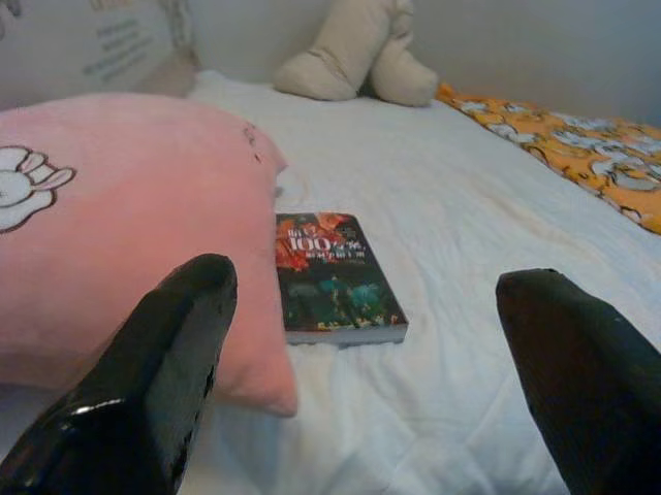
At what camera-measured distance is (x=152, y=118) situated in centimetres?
36.5

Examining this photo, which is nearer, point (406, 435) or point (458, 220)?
point (406, 435)

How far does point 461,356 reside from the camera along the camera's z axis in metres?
0.373

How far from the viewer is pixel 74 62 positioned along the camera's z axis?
1.823 ft

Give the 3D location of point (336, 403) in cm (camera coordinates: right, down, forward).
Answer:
(0.2, 11.6, 31.9)

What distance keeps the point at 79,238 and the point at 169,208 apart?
0.056 meters

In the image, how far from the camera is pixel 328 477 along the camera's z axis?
0.293 metres

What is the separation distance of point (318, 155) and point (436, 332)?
0.475 metres

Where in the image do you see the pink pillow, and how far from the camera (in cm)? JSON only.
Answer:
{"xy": [115, 227], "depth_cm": 24.0}

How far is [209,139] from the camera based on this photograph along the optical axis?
372mm

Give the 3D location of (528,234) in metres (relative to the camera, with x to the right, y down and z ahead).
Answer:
(0.279, -0.021, 0.607)

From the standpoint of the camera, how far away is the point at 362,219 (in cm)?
56.7

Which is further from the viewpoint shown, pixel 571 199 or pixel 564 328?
pixel 571 199

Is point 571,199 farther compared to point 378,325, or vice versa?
point 571,199

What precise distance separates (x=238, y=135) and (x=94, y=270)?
23.7 cm

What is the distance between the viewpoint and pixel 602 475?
6.5 centimetres

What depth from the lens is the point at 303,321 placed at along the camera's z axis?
1.197 feet

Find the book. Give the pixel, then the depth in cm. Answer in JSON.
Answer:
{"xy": [333, 274], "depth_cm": 42.5}

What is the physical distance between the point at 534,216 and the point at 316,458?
0.534 metres
